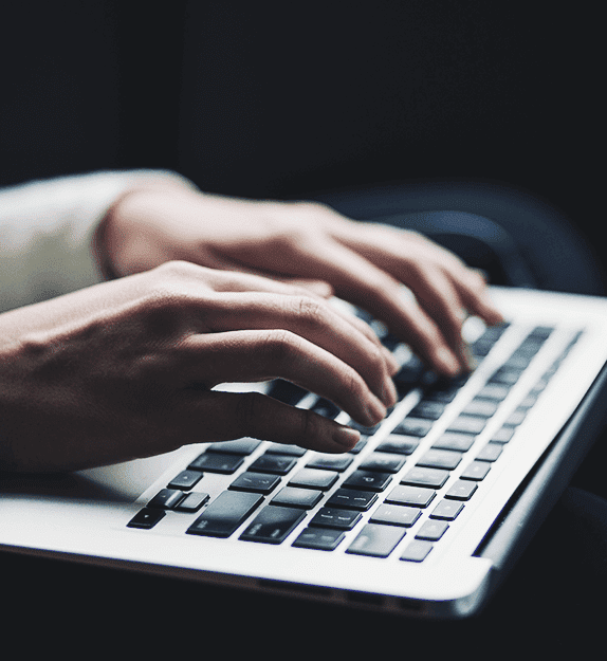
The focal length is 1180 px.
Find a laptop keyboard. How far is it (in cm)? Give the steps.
Location: (369, 470)
Opposite edges: (131, 527), (578, 333)
Size in pixels = √((578 - 131)² + (527 - 333)²) = 487 px
True size ≈ 20.6 cm
Distance from the camera = focal length × true size / size in pixels = 1180 × 20.6 / 487 = 49.9 cm
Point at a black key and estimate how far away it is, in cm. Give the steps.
Location: (225, 514)
Opposite edges: (190, 534), (258, 494)
Size in pixels = √((258 - 190)² + (534 - 494)²) = 79 px
True size ≈ 3.2 cm
Distance from the camera = focal length × true size / size in pixels = 1180 × 3.2 / 79 = 47.8 cm
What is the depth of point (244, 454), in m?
0.526
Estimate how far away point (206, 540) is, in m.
0.458
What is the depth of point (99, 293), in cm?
53.8
